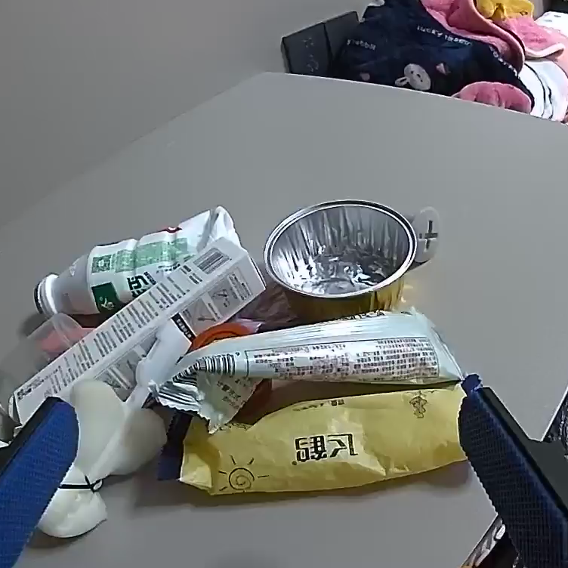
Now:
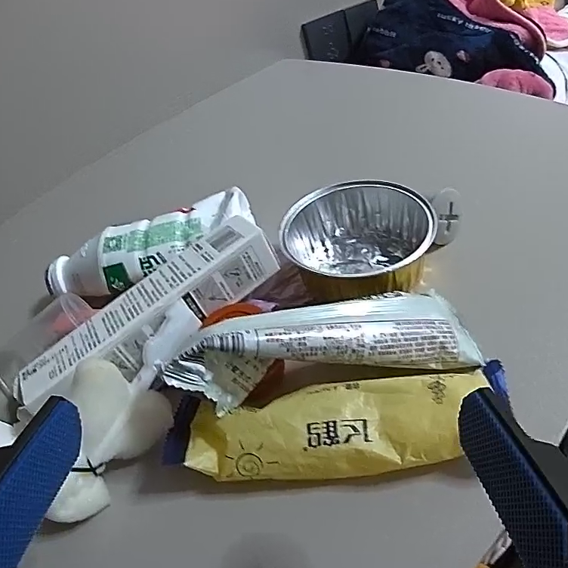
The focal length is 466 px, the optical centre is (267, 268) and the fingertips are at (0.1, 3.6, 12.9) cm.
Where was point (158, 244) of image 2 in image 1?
[146, 264]
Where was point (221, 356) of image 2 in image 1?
[213, 376]
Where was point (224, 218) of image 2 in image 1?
[210, 239]
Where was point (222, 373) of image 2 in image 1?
[214, 393]
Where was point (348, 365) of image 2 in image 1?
[333, 383]
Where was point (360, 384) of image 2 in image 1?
[345, 401]
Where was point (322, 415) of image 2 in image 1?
[310, 431]
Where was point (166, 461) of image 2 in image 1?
[161, 477]
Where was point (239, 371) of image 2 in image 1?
[229, 389]
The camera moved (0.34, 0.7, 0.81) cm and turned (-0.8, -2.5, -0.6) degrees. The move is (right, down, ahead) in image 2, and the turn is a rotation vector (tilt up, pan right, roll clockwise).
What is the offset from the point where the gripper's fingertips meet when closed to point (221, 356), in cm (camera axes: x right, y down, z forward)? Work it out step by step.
In image 1: (213, 376)
Lens distortion: too large to triangulate
Depth by eye ~ 17.9 cm
Right of the camera = (x - centre x) * depth / focal length = (221 - 267) * 17.9 / 466 = -1.8 cm
Down from the camera = (y - centre y) * depth / focal length = (356 - 268) * 17.9 / 466 = 3.4 cm
Offset = (right, down, depth) - fingertips = (-1.8, 3.4, 17.9) - (0.1, 3.6, 12.9) = (-1.9, -0.2, 5.0) cm
Between the fingers? no
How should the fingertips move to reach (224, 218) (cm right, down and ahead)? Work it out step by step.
In image 1: (210, 239)
Lens distortion: small
With the camera's turn undone = (210, 239) rotated by (0.8, 2.5, 0.6) degrees = (231, 232)
Disparity in y = 232 - 218 = 14 px
Pixels from centre = 232 - 268 = -36 px
Depth = (focal length * move down - pixels from centre * move ahead) / disparity = (466 * 0.7 - (-36) * 0.81) / 14 = (326.2 - (-29.16)) / 14 = 355.36 / 14 = 25.4 cm
Right of the camera = (x - centre x) * depth / focal length = (224 - 267) * 25.4 / 466 = -2.3 cm
Down from the camera = (y - centre y) * depth / focal length = (218 - 268) * 25.4 / 466 = -2.7 cm
Offset = (right, down, depth) - fingertips = (-2.3, -2.7, 25.4) - (0.1, 3.6, 12.9) = (-2.4, -6.3, 12.5) cm
Between the fingers? no
